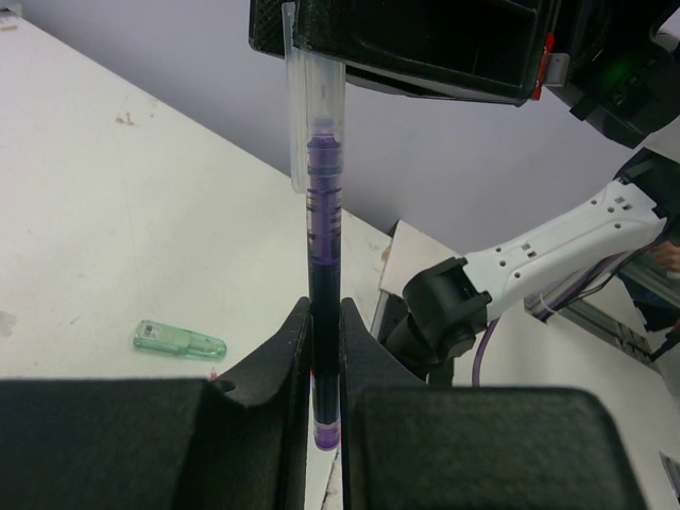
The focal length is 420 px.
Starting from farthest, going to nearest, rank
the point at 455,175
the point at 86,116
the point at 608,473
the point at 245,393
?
the point at 455,175, the point at 86,116, the point at 245,393, the point at 608,473

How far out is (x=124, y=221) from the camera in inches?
18.62

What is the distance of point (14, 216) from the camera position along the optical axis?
41.3 centimetres

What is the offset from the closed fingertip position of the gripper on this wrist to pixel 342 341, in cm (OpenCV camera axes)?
(0.7, -0.1, -3.3)

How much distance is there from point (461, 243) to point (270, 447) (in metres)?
0.72

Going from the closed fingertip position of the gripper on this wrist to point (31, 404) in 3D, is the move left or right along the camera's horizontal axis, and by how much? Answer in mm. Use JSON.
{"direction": "left", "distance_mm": 17}

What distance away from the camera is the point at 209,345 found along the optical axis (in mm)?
407

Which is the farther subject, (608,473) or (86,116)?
(86,116)

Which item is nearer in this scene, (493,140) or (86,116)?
(86,116)

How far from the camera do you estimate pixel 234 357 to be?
1.382 feet

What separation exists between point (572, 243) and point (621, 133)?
0.19 m

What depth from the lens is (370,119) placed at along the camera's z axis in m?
0.66

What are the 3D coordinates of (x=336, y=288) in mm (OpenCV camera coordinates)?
(-3, 9, 124)

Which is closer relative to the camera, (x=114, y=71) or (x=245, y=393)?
(x=245, y=393)

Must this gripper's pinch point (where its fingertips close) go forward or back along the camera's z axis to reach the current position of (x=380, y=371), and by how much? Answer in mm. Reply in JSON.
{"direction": "back", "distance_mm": 60}

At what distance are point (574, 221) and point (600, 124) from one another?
7.88 inches

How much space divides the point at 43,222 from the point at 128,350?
17.3 cm

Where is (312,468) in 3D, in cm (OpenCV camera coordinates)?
(-3.1, 19.4, 38.0)

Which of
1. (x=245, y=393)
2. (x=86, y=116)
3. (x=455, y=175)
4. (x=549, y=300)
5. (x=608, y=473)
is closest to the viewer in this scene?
(x=608, y=473)

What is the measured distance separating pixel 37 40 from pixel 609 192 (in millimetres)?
814

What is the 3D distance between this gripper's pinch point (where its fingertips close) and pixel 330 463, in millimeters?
296

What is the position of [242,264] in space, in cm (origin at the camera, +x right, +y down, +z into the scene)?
(-12.9, 0.7, 51.4)

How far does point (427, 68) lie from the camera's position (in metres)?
0.11

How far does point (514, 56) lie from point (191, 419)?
129 millimetres

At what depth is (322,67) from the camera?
99 mm

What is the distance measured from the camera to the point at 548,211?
0.68 m

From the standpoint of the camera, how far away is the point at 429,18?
106 mm
